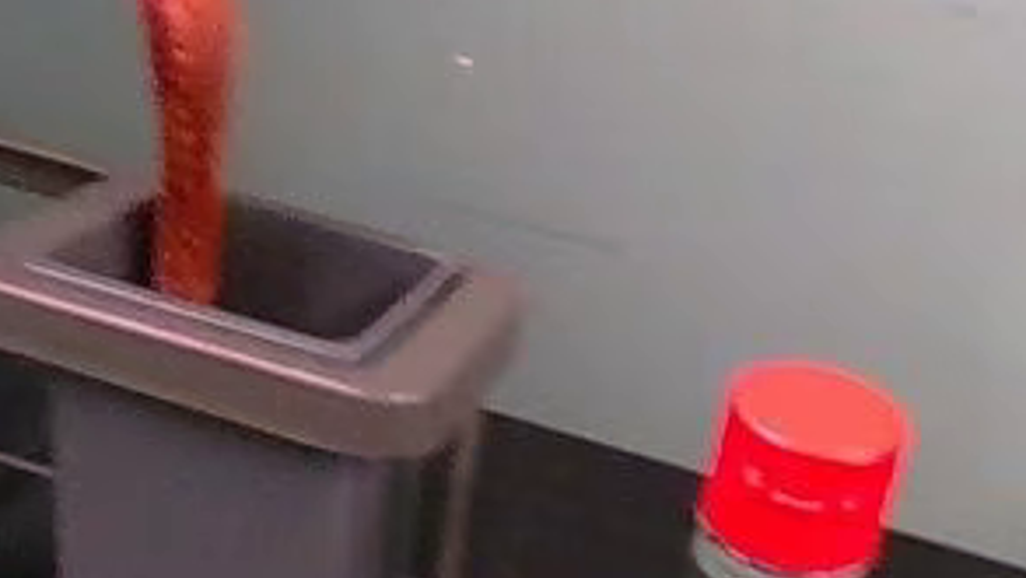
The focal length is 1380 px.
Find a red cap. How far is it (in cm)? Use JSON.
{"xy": [800, 492], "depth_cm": 20.7}
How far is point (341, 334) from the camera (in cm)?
27.0
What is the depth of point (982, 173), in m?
0.74
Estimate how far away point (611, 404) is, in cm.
87.2
